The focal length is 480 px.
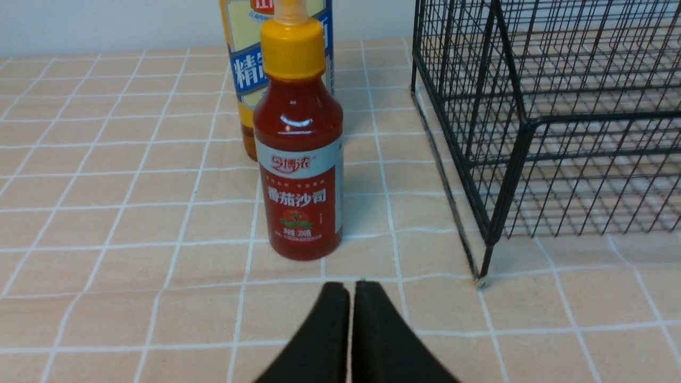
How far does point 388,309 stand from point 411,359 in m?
0.019

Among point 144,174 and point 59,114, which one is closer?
point 144,174

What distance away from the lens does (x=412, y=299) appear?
0.288 metres

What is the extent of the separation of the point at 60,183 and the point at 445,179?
29.5 centimetres

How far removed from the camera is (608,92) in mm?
462

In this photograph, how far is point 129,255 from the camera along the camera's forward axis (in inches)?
12.43

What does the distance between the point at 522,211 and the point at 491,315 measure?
0.309ft

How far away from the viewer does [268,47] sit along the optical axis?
0.756 ft

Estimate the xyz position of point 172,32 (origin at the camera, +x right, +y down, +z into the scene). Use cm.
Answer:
(-19.1, -18.4, 53.9)

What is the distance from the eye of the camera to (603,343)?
0.267 metres

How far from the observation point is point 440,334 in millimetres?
271

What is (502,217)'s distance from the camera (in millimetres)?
253

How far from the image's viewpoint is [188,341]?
26.8cm

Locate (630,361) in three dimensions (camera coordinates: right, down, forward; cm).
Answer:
(15.4, 8.8, 25.9)

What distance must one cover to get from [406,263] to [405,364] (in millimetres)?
232

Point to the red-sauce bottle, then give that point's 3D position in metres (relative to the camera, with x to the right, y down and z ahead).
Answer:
(297, 176), at (-0.025, -0.012, 0.263)

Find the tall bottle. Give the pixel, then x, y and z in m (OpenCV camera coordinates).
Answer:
(239,80), at (-0.074, -0.083, 0.343)

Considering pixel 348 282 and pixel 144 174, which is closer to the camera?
pixel 348 282

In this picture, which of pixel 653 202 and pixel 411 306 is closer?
pixel 411 306
